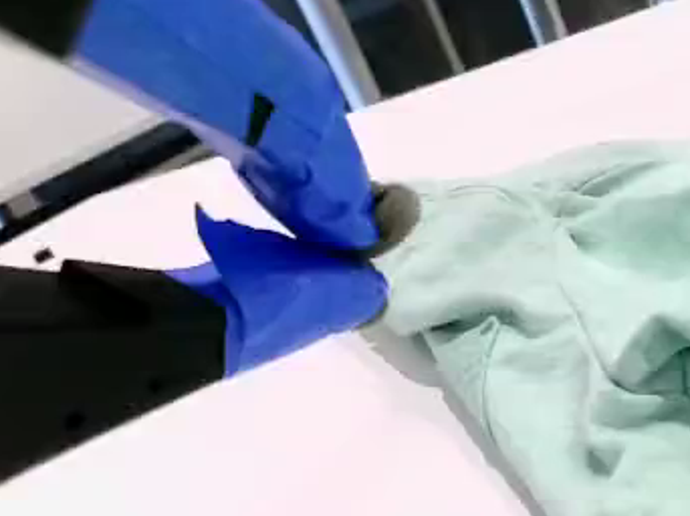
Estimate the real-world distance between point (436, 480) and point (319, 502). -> 3.0 centimetres
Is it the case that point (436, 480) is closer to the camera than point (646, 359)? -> No
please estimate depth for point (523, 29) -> 213.7 centimetres
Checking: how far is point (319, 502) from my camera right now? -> 19.2 centimetres
